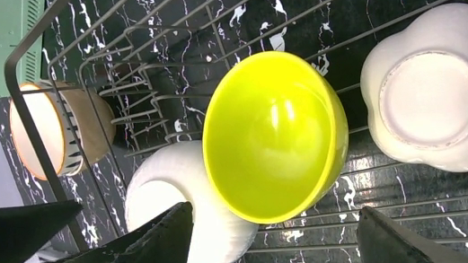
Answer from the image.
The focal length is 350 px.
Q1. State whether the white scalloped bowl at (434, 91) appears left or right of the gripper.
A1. Should be right.

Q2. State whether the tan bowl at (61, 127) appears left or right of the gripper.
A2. Should be left.

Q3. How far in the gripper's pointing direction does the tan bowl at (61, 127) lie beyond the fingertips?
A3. Close to 19.0 cm.

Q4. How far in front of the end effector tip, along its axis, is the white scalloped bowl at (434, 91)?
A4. About 6.4 cm.

